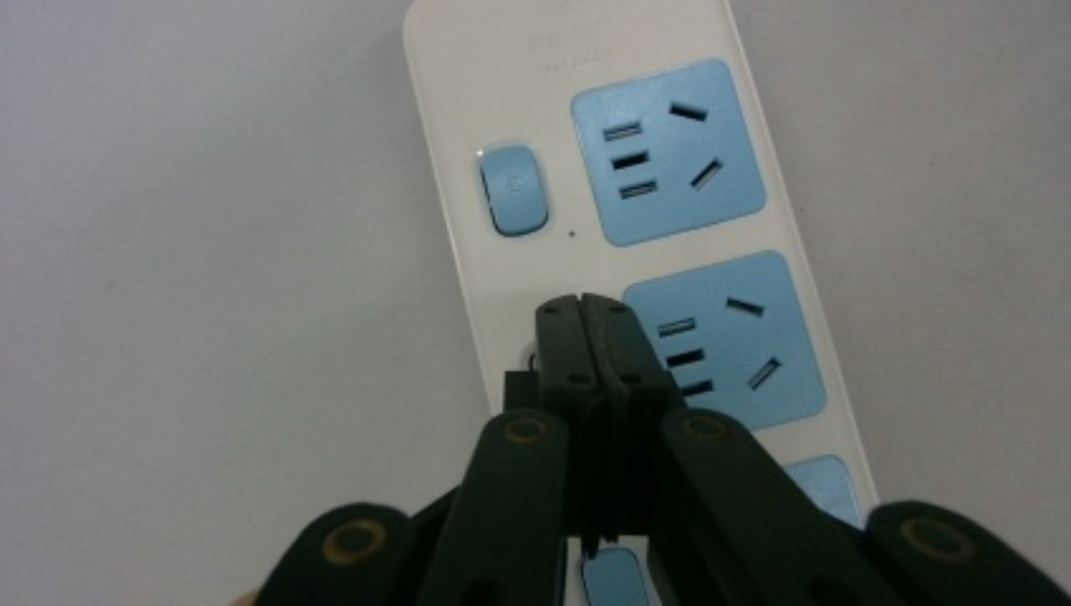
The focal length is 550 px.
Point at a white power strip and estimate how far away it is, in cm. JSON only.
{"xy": [574, 170], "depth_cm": 11.7}
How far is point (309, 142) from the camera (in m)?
0.149
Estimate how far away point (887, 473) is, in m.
0.135
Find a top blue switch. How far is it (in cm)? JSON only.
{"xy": [511, 183], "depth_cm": 11.6}
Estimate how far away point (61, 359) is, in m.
0.146
